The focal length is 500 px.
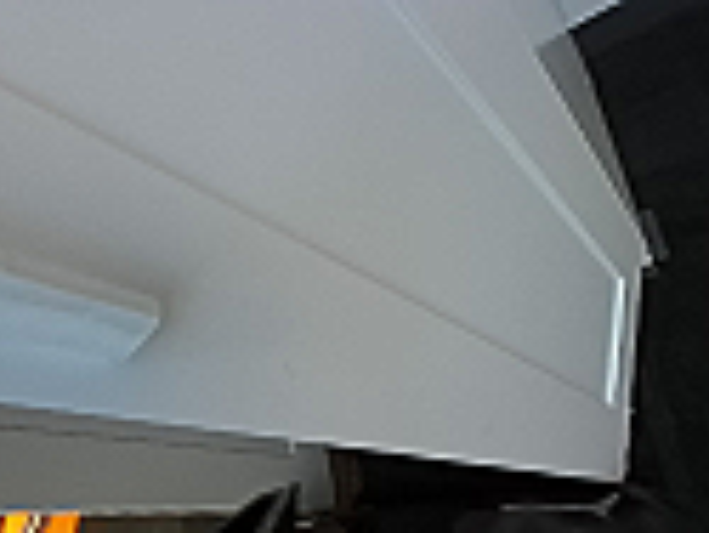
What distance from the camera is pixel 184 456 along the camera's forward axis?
846 millimetres

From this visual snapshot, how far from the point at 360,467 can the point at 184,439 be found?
1.463 ft

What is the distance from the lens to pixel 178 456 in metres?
0.84

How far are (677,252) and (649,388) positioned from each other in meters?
0.25

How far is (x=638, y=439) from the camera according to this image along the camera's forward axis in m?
0.81

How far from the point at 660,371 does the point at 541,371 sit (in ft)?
1.43

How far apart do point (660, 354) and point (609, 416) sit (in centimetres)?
20.0

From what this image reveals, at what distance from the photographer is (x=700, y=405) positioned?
0.77 metres

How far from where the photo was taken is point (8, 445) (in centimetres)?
65.1

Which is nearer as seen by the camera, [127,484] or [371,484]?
[127,484]

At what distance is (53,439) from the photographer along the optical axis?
2.282 ft

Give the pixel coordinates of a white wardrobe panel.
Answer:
(337,212)

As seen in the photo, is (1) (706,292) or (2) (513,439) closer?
(2) (513,439)

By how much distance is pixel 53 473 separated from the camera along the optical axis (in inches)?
27.17

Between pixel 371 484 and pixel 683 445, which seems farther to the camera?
pixel 371 484

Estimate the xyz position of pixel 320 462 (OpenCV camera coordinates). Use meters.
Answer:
(-0.075, 0.437, 1.101)

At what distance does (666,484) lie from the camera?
0.77 meters

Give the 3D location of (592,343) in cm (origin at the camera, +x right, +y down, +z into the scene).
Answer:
(33.1, 10.6, 67.2)
